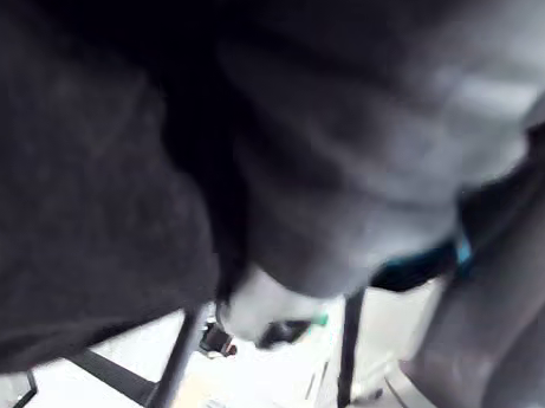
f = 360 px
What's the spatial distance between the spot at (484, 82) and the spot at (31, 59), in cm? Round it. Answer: Roughly 9 centimetres.
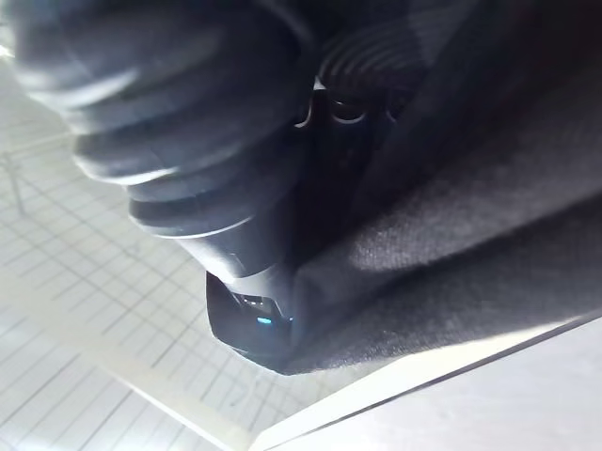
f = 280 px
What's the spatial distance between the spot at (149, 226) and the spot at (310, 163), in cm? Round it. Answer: Roughly 5 centimetres.
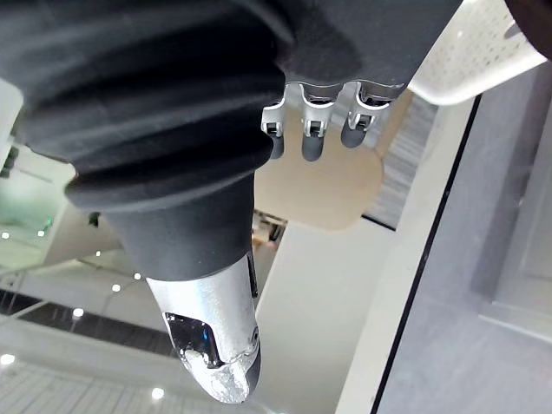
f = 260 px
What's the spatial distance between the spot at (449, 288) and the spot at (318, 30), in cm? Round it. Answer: Roughly 60 centimetres.
